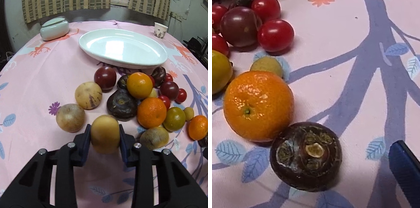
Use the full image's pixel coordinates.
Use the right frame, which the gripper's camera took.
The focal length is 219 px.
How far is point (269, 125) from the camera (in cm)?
12.4
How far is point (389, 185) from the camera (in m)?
0.12
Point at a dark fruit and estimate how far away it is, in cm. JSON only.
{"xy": [306, 157], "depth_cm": 11.8}
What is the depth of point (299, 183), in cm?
11.3
